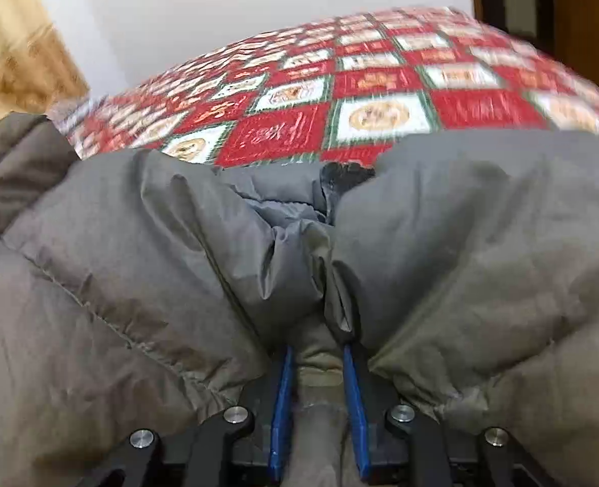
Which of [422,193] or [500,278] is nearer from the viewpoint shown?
[500,278]

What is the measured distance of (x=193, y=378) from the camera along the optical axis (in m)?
0.103

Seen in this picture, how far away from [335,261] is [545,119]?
10.75 inches

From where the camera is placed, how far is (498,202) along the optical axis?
0.305 ft

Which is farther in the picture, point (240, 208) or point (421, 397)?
point (240, 208)

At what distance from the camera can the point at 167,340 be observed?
0.102 metres

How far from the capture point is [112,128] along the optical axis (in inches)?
24.12

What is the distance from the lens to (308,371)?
0.110m

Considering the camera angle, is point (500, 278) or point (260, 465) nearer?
point (260, 465)

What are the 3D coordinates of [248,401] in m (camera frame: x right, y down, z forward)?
(-0.015, 0.045, 0.081)

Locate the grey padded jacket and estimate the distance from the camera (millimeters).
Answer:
(488,249), 86 millimeters

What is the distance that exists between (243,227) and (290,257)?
0.90 inches

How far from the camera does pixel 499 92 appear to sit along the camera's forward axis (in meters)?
0.258

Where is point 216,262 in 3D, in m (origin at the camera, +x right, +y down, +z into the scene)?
(-0.031, 0.007, 0.113)

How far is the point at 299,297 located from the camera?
0.110 metres

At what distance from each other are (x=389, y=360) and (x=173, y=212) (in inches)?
3.91

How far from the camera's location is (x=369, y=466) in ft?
0.188
